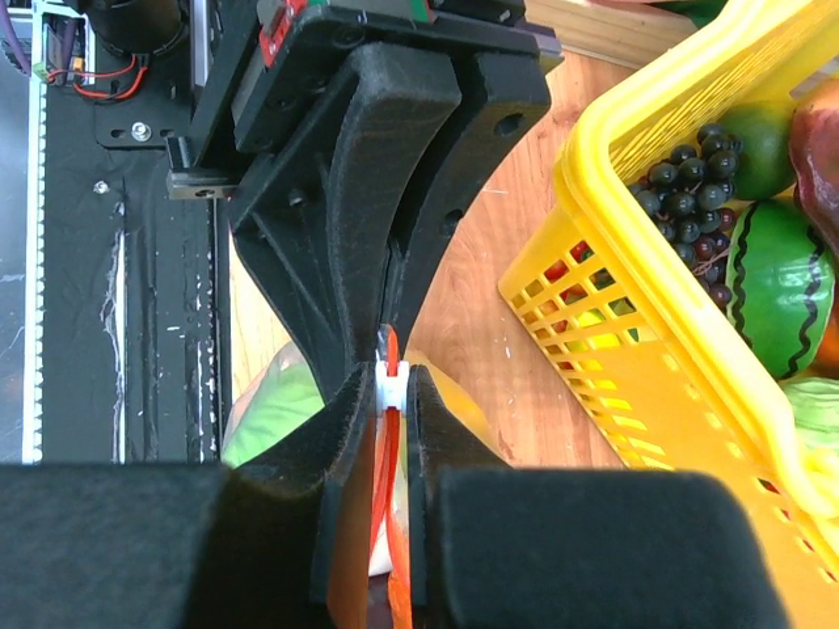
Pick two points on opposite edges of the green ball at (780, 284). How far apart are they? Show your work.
True size ≈ 13.8 cm
Endpoints: (780, 199), (780, 379)
Apparent size = 379 − 199 = 180 px
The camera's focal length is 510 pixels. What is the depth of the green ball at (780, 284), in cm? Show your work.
Distance = focal length × true size / apparent size = 510 × 13.8 / 180 = 39.1 cm
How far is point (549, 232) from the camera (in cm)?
24.7
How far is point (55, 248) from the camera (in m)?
0.369
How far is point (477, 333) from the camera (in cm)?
40.3
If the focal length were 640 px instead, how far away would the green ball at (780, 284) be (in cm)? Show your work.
Distance = focal length × true size / apparent size = 640 × 13.8 / 180 = 49.1 cm
